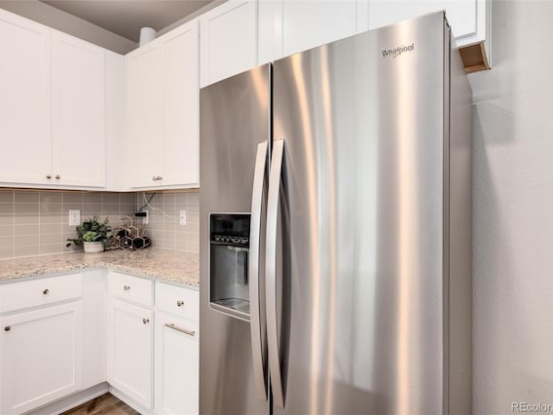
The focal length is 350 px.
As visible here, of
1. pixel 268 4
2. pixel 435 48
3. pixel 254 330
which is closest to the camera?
pixel 435 48

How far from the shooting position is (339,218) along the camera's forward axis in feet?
3.16

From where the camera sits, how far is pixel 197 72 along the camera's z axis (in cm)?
207

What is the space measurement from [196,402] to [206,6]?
2567 mm

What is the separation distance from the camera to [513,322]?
1.37 meters

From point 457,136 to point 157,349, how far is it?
1736mm

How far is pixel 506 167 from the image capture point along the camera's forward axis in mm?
1388

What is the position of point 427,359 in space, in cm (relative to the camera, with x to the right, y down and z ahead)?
(35, 36, 84)

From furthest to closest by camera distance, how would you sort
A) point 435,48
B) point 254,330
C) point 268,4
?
point 268,4 > point 254,330 > point 435,48

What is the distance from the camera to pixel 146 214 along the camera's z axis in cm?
296

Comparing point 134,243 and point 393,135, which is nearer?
point 393,135

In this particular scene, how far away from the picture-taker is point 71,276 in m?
2.05

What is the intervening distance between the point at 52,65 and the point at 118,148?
0.65 meters

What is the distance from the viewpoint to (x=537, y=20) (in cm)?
133

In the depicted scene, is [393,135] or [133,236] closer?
[393,135]

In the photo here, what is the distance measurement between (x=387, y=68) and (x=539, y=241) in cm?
94

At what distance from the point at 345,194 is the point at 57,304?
6.18 ft

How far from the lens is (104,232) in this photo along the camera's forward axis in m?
2.60

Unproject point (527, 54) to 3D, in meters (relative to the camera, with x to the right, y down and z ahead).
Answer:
(0.93, -0.57, 1.35)

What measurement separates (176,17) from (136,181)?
4.34 feet

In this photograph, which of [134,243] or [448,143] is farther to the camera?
[134,243]

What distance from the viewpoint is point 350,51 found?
0.95 metres

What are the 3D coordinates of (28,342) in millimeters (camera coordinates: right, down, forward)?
(-1365, 743, 1884)
